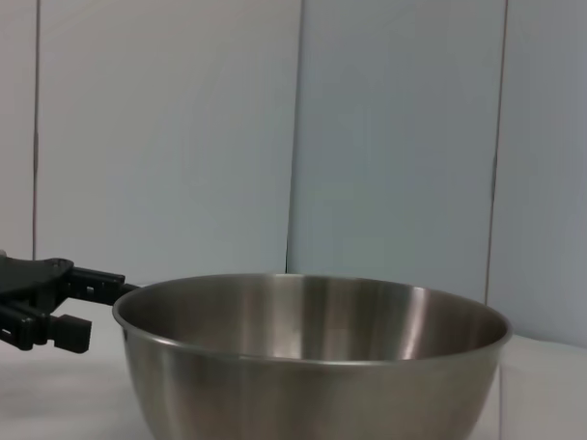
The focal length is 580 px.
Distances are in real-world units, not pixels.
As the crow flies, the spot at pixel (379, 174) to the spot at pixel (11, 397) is 57 centimetres.
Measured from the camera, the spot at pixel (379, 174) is 86 centimetres away.
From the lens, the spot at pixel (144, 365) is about 28 centimetres away.
